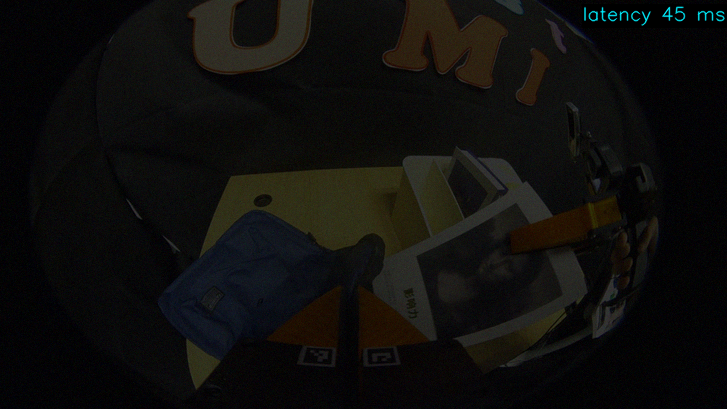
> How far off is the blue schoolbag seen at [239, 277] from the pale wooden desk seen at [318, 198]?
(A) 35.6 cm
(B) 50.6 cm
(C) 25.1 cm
A
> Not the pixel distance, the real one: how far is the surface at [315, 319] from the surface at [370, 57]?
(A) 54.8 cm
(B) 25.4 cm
A
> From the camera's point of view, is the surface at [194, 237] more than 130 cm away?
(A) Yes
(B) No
B
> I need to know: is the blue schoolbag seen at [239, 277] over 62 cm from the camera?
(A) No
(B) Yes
A
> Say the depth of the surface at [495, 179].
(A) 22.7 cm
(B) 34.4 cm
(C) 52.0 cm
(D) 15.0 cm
B
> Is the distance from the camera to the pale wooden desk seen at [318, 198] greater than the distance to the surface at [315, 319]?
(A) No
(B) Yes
B
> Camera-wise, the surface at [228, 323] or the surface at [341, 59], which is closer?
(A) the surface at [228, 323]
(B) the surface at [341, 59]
A
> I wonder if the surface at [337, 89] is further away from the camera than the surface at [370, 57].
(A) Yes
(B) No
A
